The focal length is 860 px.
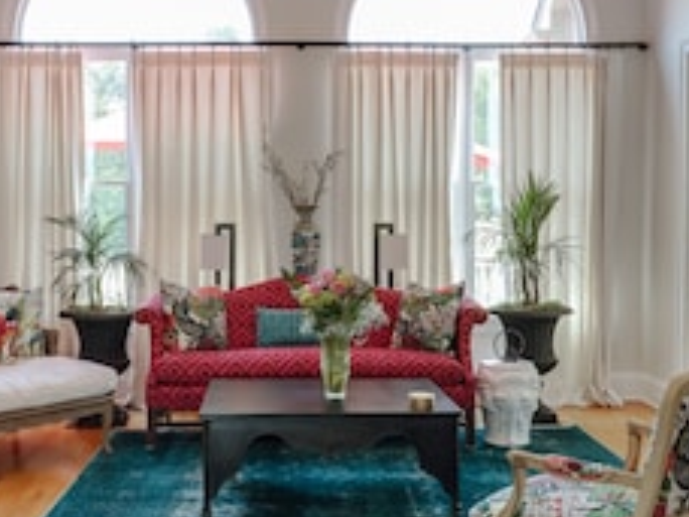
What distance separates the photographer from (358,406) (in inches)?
152

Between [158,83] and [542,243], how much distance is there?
2861 millimetres

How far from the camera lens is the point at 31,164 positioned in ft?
18.9

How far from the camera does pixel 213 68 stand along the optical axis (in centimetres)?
580

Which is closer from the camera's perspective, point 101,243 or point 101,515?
point 101,515

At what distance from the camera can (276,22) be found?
5.89m

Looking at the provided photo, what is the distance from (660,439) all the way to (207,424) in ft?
6.61

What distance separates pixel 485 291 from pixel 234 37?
253 centimetres

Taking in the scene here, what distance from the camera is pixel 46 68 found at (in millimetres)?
5717

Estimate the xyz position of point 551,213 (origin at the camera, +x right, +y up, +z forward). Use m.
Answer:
(1.40, 0.33, 5.99)

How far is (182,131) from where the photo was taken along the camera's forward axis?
5.81m

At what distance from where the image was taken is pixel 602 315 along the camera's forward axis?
611 cm

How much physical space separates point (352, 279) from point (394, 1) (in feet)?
9.35

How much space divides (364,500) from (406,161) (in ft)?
8.71

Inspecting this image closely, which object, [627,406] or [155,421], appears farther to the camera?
[627,406]

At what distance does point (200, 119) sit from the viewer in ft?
19.1

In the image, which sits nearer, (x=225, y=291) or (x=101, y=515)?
(x=101, y=515)

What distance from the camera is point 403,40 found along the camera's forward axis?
595 cm

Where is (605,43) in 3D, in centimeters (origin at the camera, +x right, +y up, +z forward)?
(182, 153, 608)

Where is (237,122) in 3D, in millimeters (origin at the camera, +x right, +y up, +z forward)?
(-752, 952, 5848)

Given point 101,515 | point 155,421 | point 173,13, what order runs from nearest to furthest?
point 101,515 → point 155,421 → point 173,13

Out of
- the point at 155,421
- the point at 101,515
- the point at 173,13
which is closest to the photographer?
the point at 101,515

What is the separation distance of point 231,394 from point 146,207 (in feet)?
7.27
